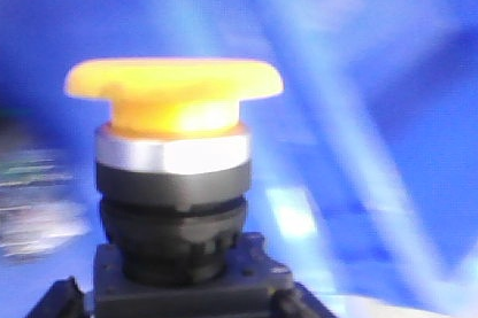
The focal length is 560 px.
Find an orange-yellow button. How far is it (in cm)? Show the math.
Pixel: (172, 98)
Edge pixels: (174, 59), (174, 138)
Size in the image = 138 - 59 = 79 px
Physical size ≈ 1.4 cm
Distance = focal length * physical size / size in the image = 560 * 1.4 / 79 = 9.9 cm
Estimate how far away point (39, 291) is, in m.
0.317
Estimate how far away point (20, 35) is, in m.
0.263
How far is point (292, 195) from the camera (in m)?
0.220
